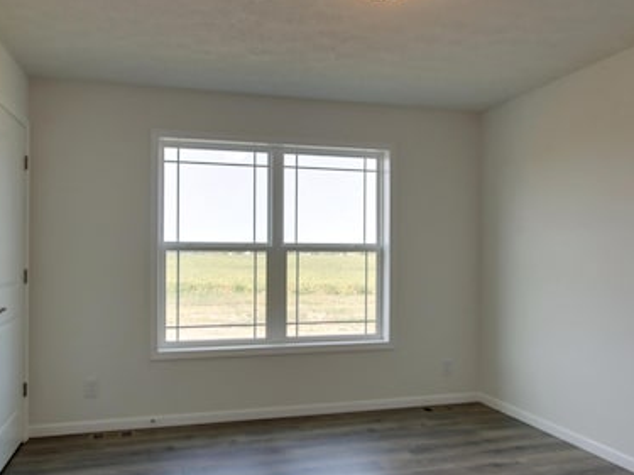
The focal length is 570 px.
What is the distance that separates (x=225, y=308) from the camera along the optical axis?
4.38 meters

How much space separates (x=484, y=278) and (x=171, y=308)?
2.55 meters

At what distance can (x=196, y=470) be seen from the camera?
3.31 meters

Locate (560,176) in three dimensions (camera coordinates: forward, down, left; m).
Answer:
(3.87, -0.42, -1.69)

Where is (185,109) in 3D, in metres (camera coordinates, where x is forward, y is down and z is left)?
(4.27, -0.93, 0.95)

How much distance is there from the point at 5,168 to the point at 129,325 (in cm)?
133

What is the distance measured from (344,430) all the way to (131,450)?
142cm

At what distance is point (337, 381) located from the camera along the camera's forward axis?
177 inches

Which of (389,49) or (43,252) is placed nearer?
(389,49)

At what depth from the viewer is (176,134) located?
424 cm

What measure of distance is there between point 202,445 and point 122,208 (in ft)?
5.69

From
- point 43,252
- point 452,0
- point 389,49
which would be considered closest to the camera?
point 452,0

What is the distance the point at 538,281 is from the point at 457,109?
1598mm

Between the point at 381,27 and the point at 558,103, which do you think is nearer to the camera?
the point at 381,27

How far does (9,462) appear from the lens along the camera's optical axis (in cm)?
345

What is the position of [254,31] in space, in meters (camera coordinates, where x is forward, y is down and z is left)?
(3.13, -1.10, 0.33)

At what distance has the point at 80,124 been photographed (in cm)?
409

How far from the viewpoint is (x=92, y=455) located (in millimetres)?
3585

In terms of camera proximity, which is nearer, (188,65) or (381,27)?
(381,27)

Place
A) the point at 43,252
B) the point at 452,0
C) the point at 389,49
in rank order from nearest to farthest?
the point at 452,0, the point at 389,49, the point at 43,252

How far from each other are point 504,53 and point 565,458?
8.25ft

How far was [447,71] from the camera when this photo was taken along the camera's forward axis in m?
3.76

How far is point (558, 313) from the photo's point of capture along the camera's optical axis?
3854mm
